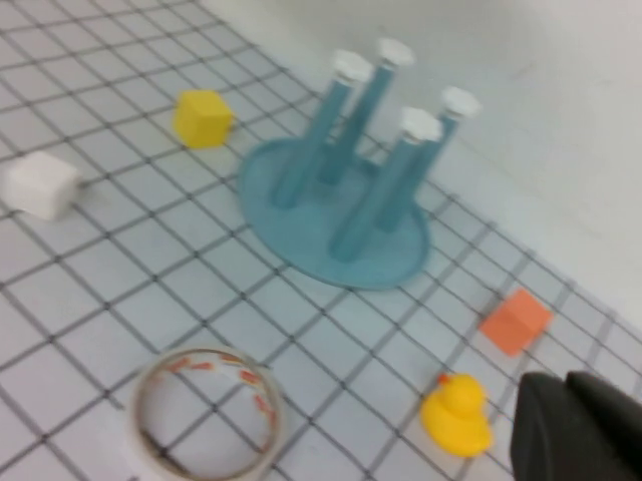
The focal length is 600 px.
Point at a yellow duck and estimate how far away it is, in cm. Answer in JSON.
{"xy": [456, 413], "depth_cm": 39.7}
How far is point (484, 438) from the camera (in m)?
0.401
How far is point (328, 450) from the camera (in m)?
0.372
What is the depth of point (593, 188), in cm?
55.4
